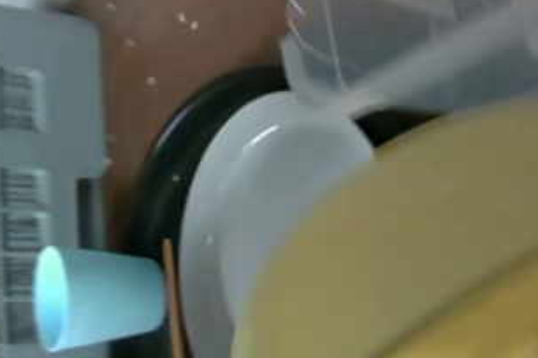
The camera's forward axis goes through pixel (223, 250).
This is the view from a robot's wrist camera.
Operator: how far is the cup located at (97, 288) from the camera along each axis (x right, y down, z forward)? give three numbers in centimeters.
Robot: [-8.7, 2.6, 39.7]
